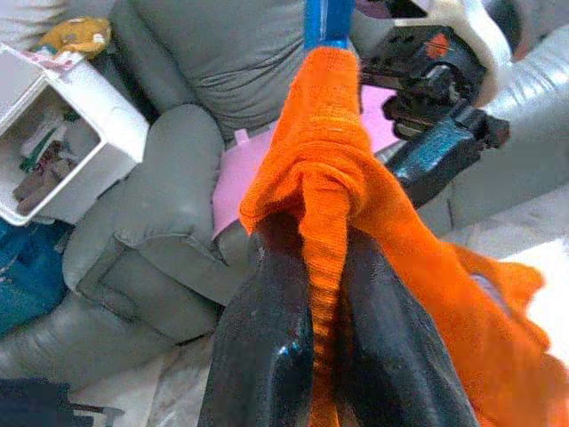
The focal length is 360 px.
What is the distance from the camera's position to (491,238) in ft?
3.281

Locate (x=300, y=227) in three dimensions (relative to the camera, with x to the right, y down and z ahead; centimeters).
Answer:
(0.3, 0.3, 7.1)

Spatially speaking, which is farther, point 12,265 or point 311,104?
point 12,265

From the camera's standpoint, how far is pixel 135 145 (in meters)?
1.029

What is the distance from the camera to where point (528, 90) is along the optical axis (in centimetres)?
76.9

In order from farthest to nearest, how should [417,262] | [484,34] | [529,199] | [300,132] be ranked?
[529,199] → [484,34] → [417,262] → [300,132]

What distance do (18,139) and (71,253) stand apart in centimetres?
39.0

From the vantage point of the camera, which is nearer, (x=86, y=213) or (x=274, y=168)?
(x=274, y=168)

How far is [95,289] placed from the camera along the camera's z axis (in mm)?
937

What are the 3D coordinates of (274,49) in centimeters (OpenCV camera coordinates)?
(-3.9, -50.2, 111.4)

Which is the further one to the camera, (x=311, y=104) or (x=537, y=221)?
(x=537, y=221)

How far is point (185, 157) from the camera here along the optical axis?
0.999 m

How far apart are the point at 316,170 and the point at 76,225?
1117 millimetres

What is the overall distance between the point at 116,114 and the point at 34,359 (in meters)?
0.749

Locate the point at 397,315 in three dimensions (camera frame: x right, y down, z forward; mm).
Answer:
(19, 17, 60)

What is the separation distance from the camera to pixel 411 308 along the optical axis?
0.203 ft

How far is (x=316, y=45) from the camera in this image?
0.092 m

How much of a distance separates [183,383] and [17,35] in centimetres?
118.1

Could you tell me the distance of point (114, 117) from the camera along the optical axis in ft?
3.349

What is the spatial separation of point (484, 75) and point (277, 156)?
13.8 cm

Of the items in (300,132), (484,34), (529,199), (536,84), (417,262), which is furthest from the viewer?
(529,199)

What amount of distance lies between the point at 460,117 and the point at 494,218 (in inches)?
40.22

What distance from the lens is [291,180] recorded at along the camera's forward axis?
0.253 feet
